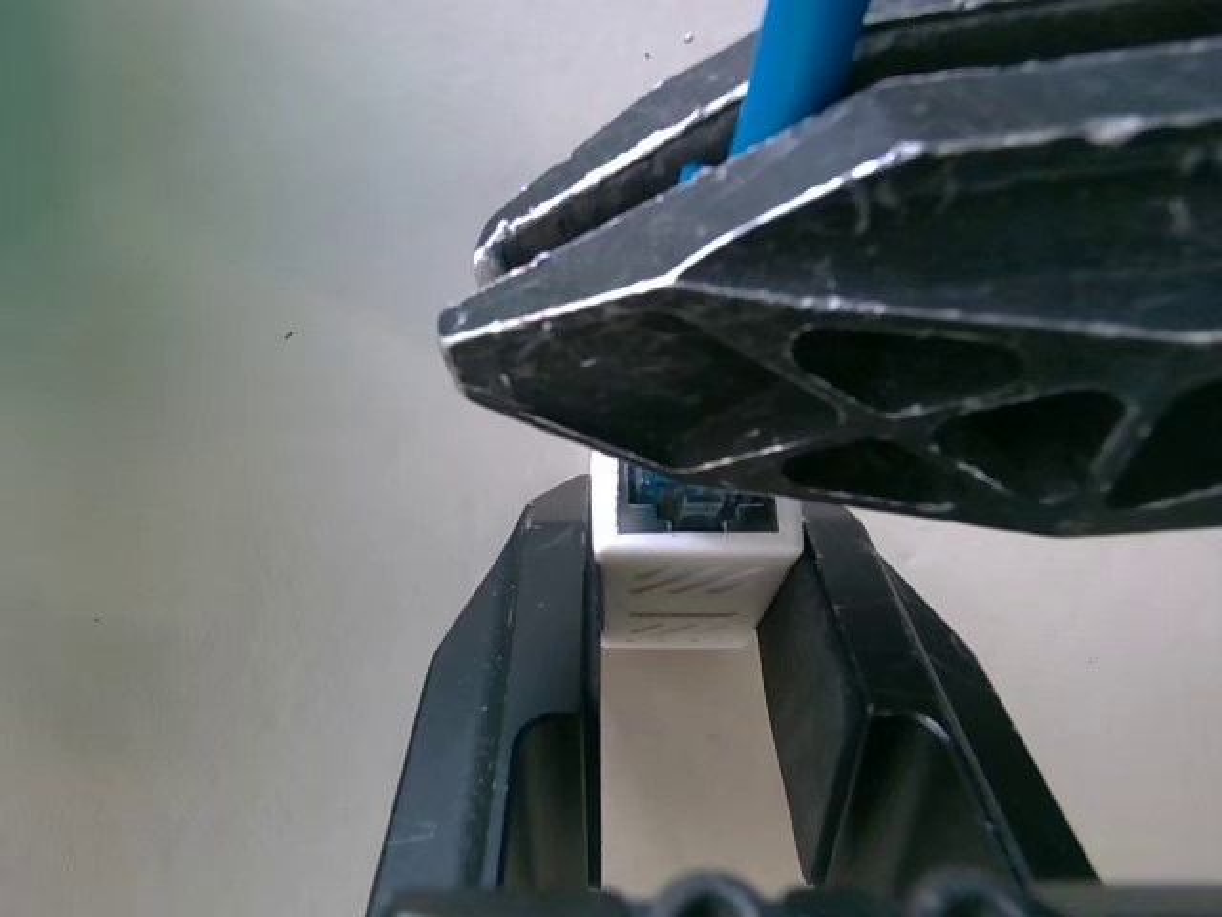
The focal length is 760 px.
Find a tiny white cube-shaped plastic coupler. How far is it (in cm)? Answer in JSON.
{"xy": [694, 591], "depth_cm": 8.3}
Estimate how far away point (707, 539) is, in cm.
7.6
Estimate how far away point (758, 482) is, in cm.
6.2
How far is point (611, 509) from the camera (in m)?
0.08
